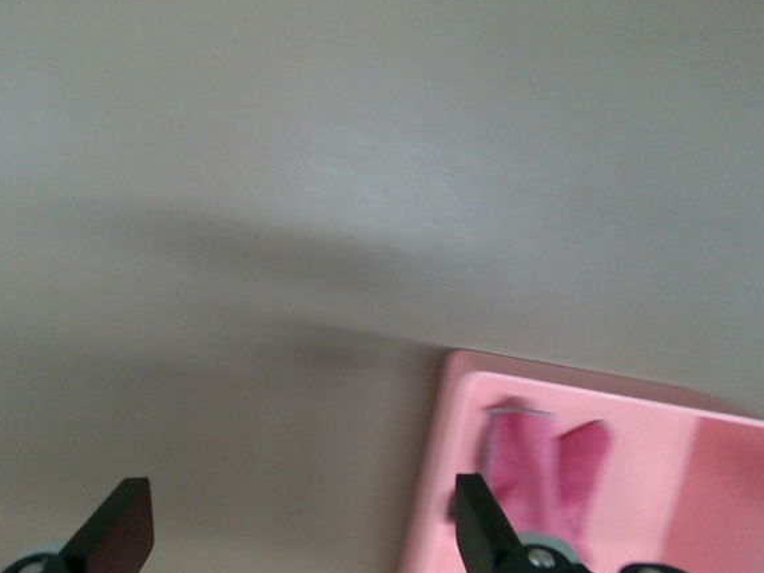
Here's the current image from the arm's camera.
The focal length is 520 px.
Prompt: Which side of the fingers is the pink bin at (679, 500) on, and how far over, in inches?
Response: right 12.4

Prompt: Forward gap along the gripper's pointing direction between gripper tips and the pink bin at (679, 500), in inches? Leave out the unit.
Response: 10.7

